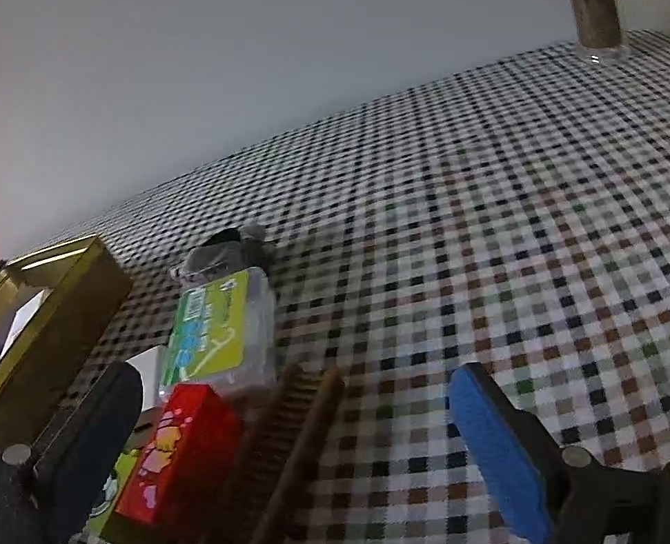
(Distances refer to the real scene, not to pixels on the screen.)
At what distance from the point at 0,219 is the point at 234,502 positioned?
2.457ft

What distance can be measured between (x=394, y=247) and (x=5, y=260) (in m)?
0.792

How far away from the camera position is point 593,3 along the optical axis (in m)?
0.293

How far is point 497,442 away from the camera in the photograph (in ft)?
0.272

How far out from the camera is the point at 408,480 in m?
0.132

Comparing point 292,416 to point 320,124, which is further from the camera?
point 320,124

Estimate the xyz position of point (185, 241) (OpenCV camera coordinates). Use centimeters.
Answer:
(-12.8, -2.5, 34.7)

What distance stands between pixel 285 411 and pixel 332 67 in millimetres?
399

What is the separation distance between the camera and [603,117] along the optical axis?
25.4cm

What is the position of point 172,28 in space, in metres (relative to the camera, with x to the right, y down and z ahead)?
(-0.184, -0.283, 0.406)

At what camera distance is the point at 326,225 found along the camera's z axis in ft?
0.918

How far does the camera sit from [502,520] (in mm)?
109

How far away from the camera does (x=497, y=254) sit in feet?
0.657

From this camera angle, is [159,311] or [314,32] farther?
[314,32]

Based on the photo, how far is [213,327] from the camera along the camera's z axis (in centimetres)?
19.6

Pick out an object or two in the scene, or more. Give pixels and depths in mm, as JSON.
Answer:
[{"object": "comb", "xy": [283, 471], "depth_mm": 136}, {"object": "red block", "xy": [179, 458], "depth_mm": 135}, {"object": "tin", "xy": [48, 347], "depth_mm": 232}]

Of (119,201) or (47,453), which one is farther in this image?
(119,201)

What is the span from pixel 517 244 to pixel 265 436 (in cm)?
14.8
